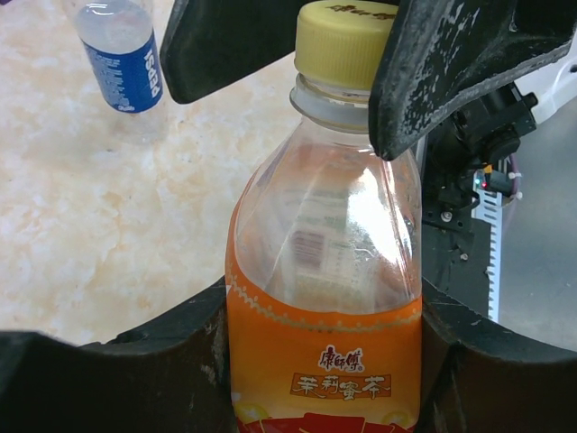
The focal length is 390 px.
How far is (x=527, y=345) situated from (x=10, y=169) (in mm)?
476

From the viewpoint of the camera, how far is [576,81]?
33.0 cm

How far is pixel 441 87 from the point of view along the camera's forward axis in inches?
2.87

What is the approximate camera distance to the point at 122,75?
13.30 inches

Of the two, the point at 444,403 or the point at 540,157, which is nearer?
the point at 444,403

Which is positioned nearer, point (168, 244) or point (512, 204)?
point (168, 244)

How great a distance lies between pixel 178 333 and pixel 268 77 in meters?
0.474

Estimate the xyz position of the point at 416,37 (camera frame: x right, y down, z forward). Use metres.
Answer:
(0.020, -0.029, 0.060)

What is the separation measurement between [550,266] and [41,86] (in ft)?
2.107

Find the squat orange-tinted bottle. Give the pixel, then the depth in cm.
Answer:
(325, 271), 9.0 cm

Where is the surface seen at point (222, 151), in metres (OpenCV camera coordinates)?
(-0.075, -0.075, 0.458)

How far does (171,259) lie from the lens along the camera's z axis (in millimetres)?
404

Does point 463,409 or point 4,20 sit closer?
point 463,409

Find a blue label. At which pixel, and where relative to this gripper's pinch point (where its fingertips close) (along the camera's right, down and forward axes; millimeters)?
(122, 59), offset (-147, -145, 175)

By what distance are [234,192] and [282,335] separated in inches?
14.15

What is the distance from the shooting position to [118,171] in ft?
1.408

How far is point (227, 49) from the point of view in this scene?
3.95 inches

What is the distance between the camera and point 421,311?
90mm

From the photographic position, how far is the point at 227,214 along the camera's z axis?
43.1cm
